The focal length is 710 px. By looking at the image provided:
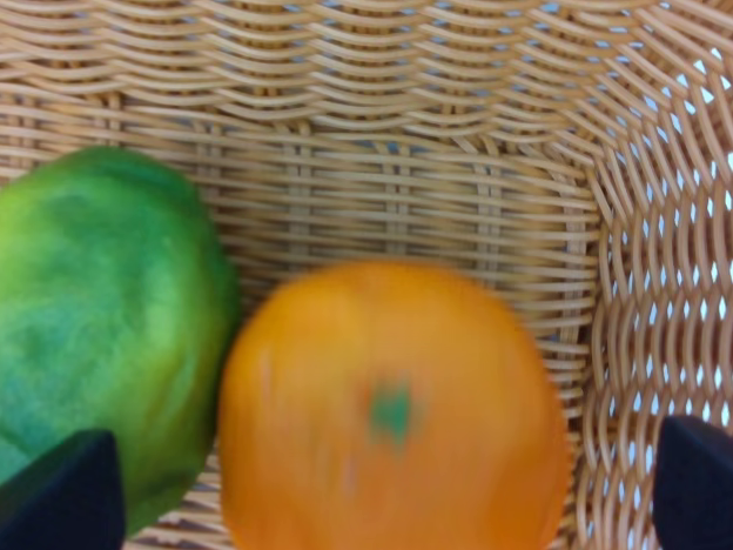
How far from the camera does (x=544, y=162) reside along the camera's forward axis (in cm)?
19.6

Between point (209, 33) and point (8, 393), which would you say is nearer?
point (8, 393)

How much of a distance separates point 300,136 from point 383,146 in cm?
2.3

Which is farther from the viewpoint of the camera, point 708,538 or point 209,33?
point 209,33

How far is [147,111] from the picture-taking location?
0.184 m

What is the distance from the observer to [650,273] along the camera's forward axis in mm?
180

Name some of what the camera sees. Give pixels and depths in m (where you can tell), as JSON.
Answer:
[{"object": "green oval fruit", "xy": [95, 312], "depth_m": 0.125}, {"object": "light tan basket", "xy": [399, 99], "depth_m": 0.184}, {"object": "orange tangerine", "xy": [394, 409]}]

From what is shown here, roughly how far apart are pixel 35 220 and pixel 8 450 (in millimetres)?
41

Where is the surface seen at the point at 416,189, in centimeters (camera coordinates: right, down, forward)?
(1.4, -2.3, 19.3)

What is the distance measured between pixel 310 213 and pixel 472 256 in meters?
0.046

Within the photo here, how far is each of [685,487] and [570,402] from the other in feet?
0.289

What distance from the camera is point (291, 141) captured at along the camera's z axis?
188 millimetres

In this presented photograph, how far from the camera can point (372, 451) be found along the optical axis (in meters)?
0.135

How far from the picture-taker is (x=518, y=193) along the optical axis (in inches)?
7.73

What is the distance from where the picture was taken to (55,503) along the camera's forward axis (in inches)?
3.82

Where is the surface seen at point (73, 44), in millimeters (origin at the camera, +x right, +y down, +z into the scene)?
(-70, -55, 171)

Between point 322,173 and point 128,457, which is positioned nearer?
point 128,457

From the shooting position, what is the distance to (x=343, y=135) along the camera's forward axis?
0.623ft
